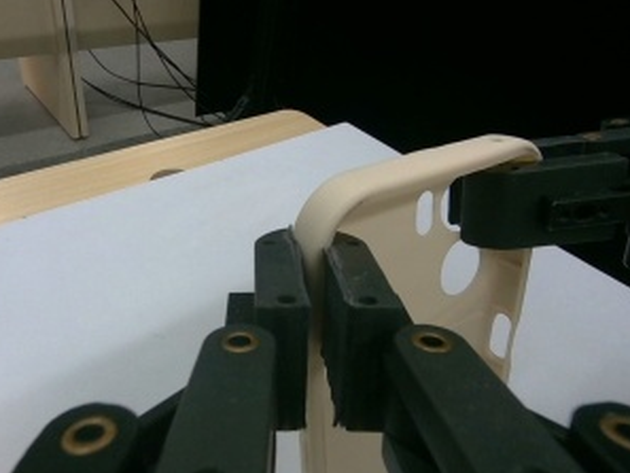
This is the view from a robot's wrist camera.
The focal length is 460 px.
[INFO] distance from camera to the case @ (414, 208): 0.140 meters.
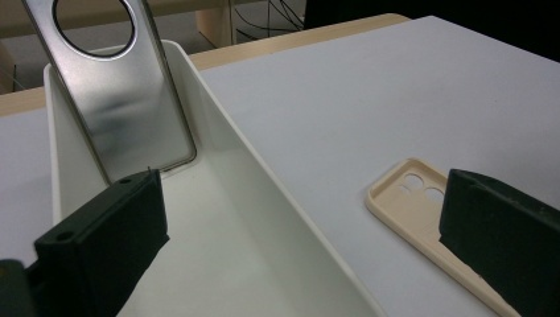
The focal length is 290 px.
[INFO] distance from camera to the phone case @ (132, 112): 0.238 meters.
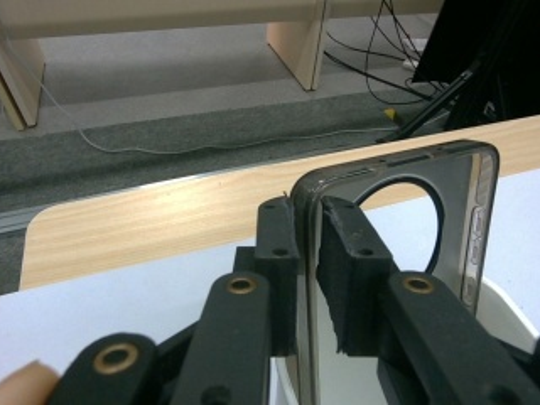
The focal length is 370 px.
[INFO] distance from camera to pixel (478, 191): 0.110 meters.
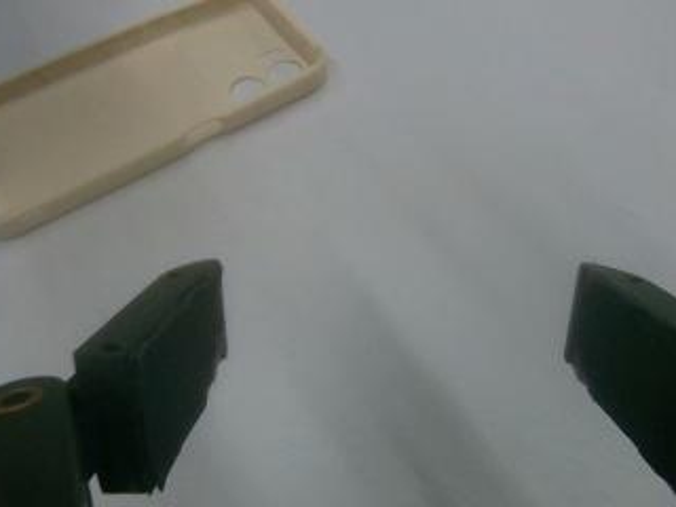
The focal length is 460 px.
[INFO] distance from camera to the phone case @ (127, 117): 0.217 meters.
